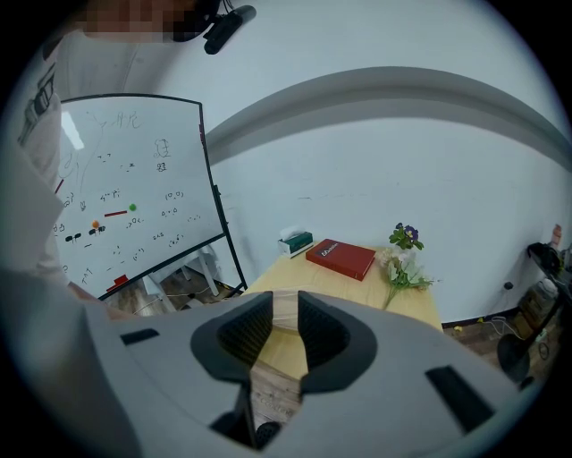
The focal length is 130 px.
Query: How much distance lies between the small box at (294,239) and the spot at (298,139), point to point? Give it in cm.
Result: The distance is about 48.2 cm.
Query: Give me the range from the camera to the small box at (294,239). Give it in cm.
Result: It's about 60.8 cm away.
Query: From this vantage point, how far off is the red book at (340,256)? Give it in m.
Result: Its depth is about 0.494 m.
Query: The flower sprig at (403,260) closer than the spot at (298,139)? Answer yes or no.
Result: yes
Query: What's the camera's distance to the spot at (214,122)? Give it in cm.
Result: Roughly 57.6 cm from the viewpoint.
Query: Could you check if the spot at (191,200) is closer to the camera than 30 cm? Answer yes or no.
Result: no
